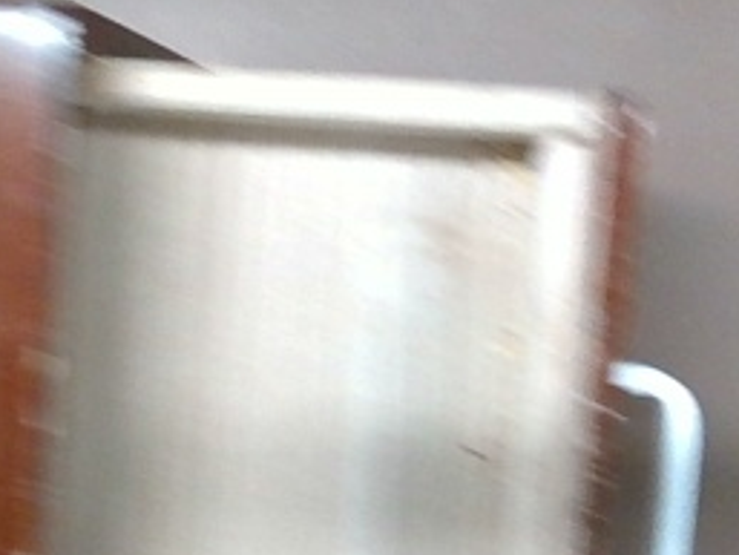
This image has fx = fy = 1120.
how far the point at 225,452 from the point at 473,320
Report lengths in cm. 9.4 centimeters
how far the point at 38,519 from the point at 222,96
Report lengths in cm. 12.8 centimeters
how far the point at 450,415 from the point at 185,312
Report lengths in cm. 9.4 centimeters
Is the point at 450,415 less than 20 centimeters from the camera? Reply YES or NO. NO
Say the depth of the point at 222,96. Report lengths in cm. 32.6 centimeters
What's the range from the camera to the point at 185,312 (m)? 0.373 meters
